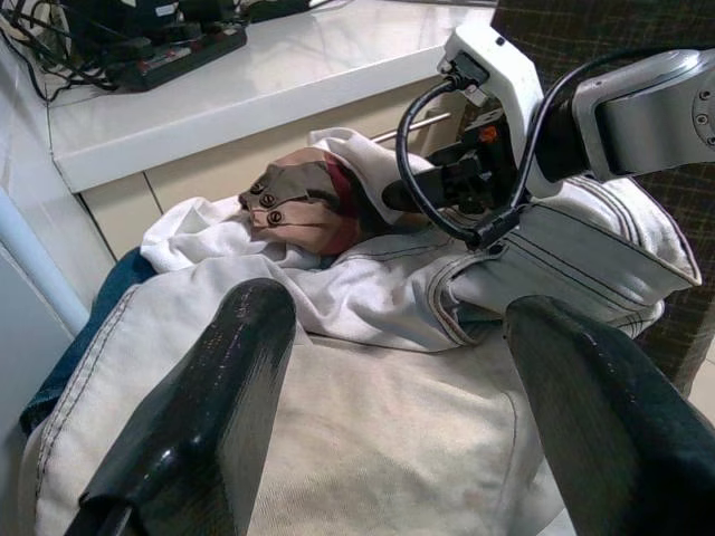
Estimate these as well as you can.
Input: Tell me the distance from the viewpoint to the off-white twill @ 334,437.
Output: Estimated at 202 millimetres.
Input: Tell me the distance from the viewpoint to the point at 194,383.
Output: Estimated at 63 millimetres.
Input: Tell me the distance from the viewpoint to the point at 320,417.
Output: Estimated at 209 millimetres.
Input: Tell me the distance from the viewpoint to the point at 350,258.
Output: Estimated at 317 millimetres.
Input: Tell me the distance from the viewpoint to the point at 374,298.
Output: Estimated at 287 millimetres.
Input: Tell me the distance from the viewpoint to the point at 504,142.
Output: Estimated at 270 millimetres.
